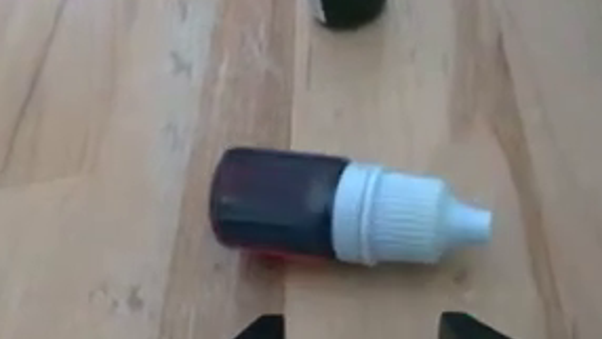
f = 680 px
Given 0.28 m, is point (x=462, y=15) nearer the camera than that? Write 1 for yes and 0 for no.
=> 1
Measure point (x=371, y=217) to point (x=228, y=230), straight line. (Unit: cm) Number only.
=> 2.9
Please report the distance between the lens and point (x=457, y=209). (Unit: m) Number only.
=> 0.115
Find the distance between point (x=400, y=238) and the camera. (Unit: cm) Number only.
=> 11.1
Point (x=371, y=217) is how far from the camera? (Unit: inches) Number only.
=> 4.4
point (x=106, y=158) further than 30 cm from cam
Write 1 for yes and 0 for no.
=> 0
